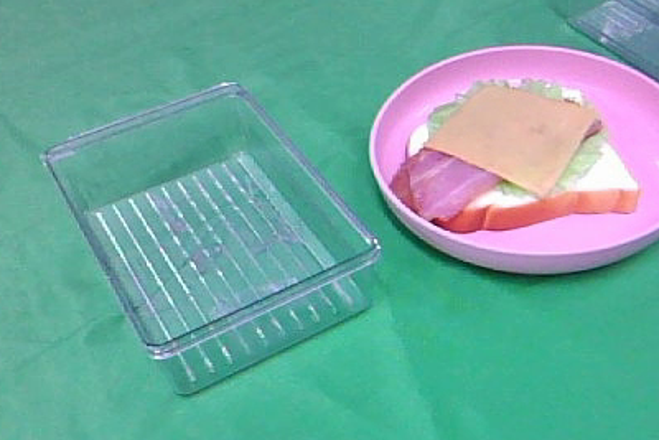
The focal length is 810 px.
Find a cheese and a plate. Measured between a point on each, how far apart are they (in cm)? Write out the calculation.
Cheese: pixel (516, 134), depth ≈ 52.4 cm
Plate: pixel (654, 134), depth ≈ 54.6 cm
Gap in the image plane ≈ 9.6 cm
Depth gap = 54.6 - 52.4 = 2.2 cm
Distance = √(gap in the image plane² + depth gap²) = √(9.6² + 2.2²) = 9.8 cm
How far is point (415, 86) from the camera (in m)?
0.565
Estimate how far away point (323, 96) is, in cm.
61.0
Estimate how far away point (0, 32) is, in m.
0.684
